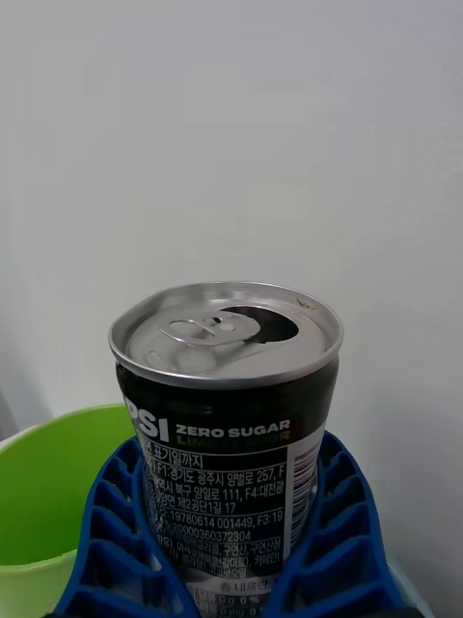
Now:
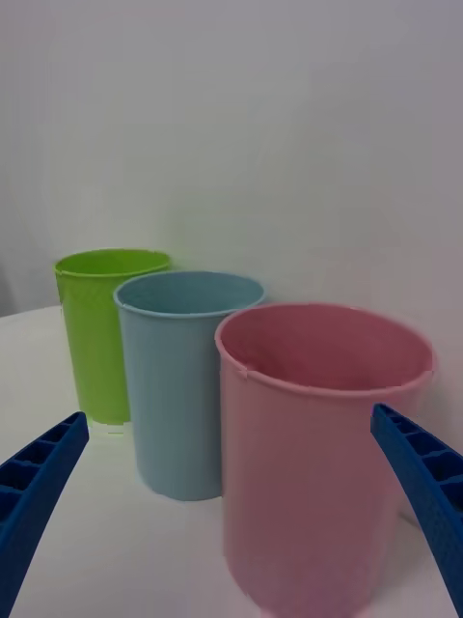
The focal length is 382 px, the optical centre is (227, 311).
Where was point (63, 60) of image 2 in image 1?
out of view
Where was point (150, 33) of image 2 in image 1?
[75, 43]
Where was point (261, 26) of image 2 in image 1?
out of view
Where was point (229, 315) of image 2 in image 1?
out of view
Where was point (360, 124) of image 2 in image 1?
out of view
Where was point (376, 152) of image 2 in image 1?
out of view
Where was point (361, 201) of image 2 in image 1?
out of view
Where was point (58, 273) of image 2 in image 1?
out of view
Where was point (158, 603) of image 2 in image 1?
out of view
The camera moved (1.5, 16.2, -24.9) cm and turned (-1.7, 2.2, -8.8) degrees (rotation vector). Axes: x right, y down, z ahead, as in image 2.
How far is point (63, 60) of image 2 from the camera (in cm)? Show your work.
In image 1: out of view, so can't triangulate
Depth: about 71.4 cm
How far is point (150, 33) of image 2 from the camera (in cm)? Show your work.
In image 1: (75, 43)
Lens distortion: too large to triangulate
Depth: about 51.9 cm
